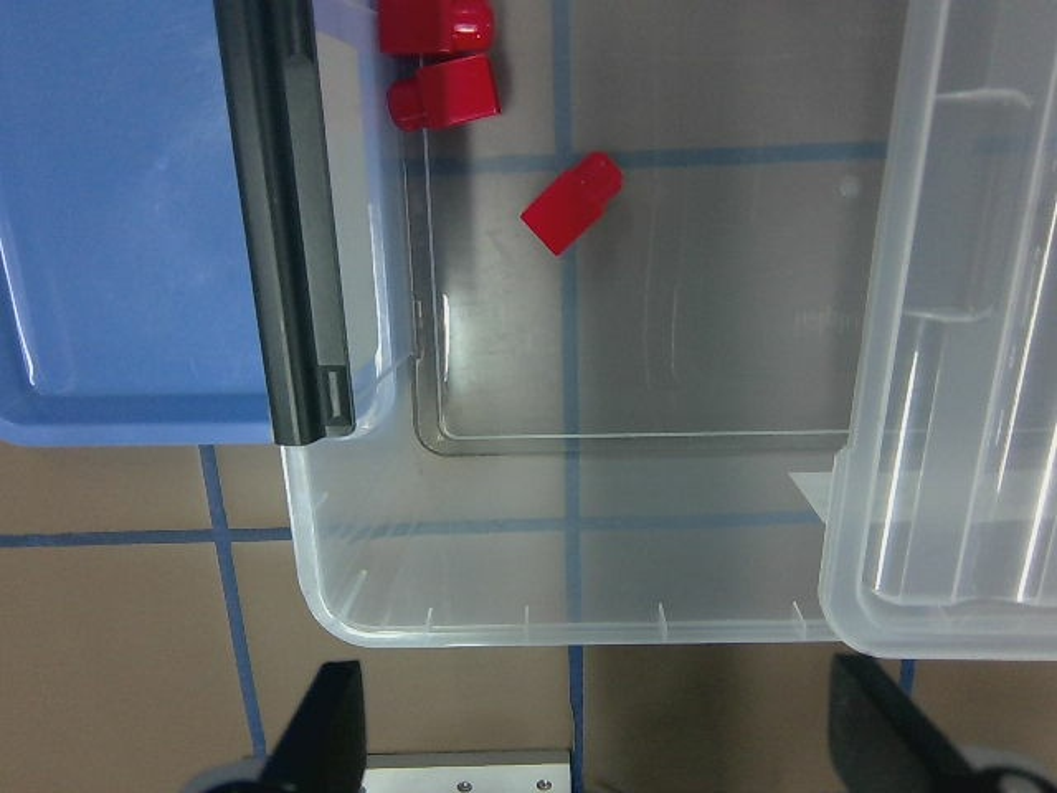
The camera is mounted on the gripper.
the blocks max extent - 58 mm
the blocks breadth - 32 mm
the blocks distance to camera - 412 mm
